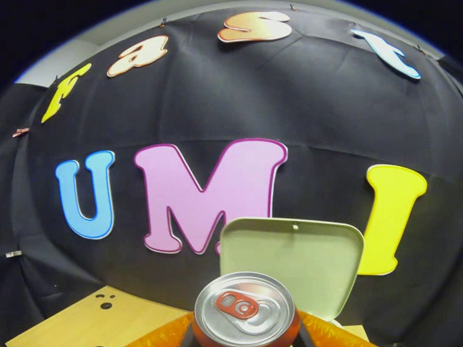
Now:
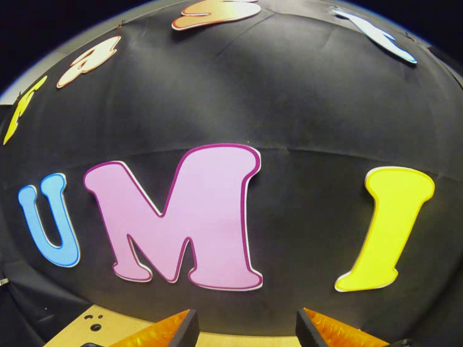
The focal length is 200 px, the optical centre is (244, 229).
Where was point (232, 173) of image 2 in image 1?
[265, 161]
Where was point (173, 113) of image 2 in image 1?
[221, 112]
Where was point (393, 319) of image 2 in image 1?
[394, 314]
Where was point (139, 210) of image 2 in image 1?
[183, 185]
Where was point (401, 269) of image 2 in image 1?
[400, 258]
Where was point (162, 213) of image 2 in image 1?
[203, 189]
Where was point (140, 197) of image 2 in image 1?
[186, 174]
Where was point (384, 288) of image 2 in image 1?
[385, 277]
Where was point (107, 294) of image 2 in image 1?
[127, 268]
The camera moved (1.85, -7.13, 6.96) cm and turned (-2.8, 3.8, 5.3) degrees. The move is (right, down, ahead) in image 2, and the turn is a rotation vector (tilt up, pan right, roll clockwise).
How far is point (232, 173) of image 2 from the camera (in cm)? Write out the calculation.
Same point in image 1: (265, 161)
Lens distortion: too large to triangulate
Estimated depth ≈ 28.2 cm
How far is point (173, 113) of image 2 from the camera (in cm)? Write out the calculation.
Same point in image 1: (221, 112)
Lens distortion: too large to triangulate
Estimated depth ≈ 24.7 cm
